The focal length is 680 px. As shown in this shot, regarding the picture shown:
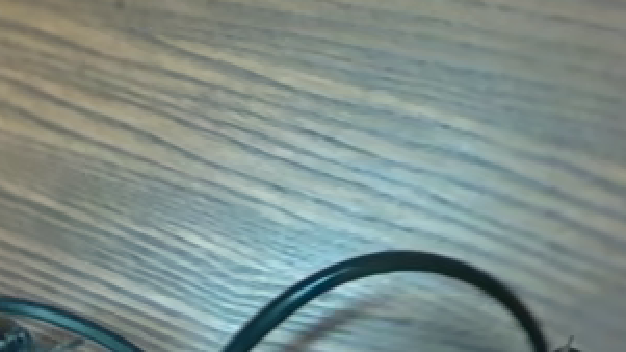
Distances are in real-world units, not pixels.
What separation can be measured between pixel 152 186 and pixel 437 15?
0.12m

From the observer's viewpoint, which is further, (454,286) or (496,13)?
(496,13)

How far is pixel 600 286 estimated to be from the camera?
22.6cm

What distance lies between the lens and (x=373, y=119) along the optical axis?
0.24 meters

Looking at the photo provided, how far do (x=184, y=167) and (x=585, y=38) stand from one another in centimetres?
15.2

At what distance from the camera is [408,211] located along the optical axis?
23.3 cm

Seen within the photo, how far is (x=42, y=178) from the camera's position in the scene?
0.24 meters

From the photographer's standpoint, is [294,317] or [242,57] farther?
[242,57]

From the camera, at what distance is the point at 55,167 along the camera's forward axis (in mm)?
241

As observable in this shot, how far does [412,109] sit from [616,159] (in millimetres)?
71

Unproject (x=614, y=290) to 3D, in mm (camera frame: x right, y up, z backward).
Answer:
(97, -37, -225)

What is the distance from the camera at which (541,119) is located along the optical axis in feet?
0.78

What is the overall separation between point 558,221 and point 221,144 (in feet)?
0.39

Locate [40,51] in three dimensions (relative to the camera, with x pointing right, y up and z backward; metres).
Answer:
(-0.105, 0.048, -0.252)

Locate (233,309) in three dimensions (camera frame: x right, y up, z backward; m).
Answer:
(-0.027, -0.044, -0.228)

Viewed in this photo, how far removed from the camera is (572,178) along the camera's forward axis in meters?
0.23

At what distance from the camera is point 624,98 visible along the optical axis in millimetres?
240

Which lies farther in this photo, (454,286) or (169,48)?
(169,48)

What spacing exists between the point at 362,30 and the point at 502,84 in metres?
0.05

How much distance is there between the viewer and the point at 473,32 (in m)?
0.25

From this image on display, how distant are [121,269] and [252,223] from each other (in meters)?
0.05
